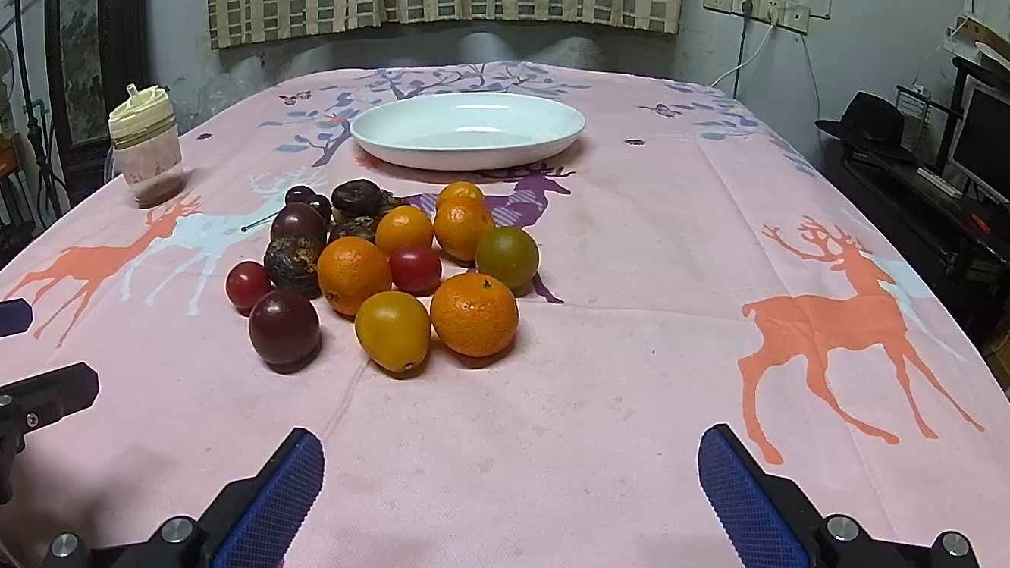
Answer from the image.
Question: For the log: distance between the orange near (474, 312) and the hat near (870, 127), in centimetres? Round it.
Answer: 131 cm

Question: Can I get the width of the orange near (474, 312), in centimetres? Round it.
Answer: 4 cm

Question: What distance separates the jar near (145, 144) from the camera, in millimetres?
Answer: 359 mm

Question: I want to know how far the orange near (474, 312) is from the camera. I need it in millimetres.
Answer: 218 mm

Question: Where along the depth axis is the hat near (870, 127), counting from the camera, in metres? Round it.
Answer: 0.93 m

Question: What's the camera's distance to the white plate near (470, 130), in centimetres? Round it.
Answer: 53 cm

